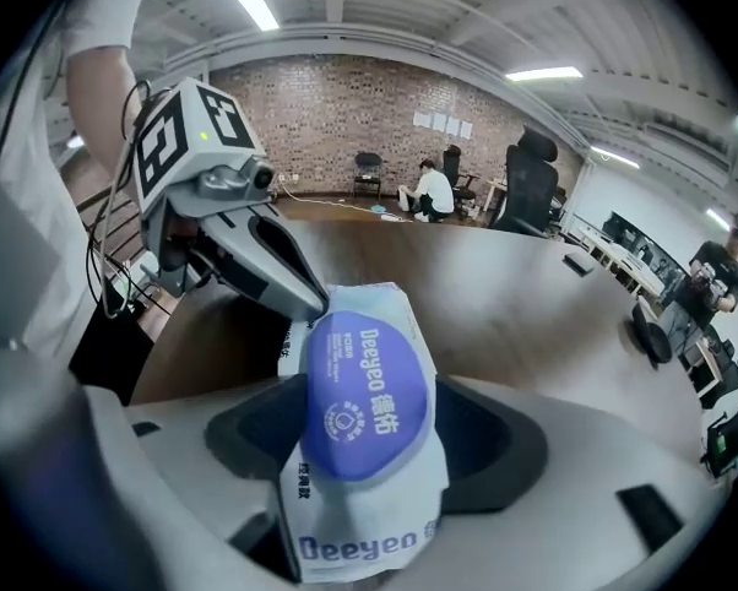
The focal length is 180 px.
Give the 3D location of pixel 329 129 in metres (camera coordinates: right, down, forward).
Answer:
(-0.626, -2.656, 2.287)

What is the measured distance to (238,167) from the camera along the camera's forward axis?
95mm

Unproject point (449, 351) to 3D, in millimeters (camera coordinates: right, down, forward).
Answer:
(83, 58, 179)

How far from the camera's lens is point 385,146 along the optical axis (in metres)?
2.607

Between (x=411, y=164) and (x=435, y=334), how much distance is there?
367.7 centimetres

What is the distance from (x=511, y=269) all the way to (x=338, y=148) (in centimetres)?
336.1

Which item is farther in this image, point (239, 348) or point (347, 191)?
point (347, 191)

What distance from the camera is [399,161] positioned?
2814 millimetres

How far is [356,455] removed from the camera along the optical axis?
74 mm

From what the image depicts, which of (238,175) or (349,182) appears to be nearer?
(238,175)

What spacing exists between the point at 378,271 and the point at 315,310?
148mm

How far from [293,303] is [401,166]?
144.33 inches

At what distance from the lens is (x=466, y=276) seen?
0.272 metres

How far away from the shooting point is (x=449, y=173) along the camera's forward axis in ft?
8.602

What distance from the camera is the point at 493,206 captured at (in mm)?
3591

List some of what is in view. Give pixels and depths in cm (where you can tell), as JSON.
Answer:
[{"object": "pack", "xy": [365, 445], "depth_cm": 7.7}, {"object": "blue lid", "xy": [365, 396]}]

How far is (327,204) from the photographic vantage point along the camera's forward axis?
2.822m
